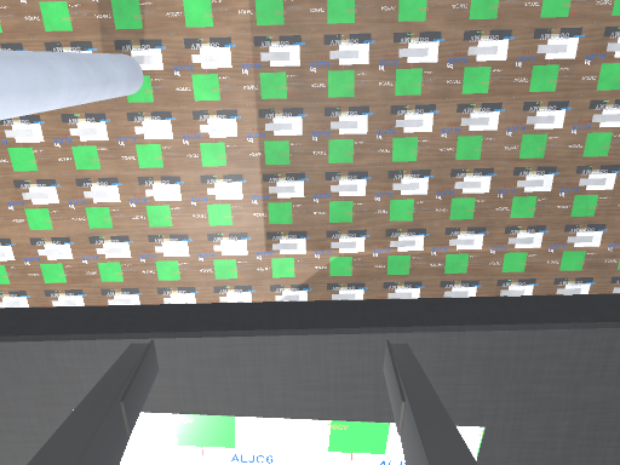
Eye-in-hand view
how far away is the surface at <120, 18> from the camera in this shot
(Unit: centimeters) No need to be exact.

97 centimeters

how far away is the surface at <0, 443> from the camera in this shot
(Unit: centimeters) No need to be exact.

23 centimeters

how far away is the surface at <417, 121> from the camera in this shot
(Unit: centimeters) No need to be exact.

106 centimeters

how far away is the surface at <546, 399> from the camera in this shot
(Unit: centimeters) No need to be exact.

22 centimeters

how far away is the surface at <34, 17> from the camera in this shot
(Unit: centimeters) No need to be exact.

97 centimeters

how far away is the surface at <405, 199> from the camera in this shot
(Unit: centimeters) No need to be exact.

113 centimeters

